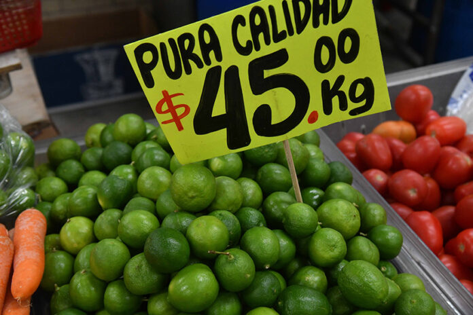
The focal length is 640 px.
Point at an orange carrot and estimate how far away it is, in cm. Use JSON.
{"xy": [28, 254], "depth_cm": 73.7}
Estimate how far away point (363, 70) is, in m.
0.717
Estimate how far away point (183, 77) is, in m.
0.687
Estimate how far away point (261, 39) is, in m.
0.684
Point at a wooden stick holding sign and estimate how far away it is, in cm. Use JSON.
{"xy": [292, 171], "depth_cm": 76.4}
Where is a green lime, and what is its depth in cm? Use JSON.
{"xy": [193, 288], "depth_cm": 64.9}
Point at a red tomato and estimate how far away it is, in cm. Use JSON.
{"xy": [427, 229], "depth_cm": 87.3}
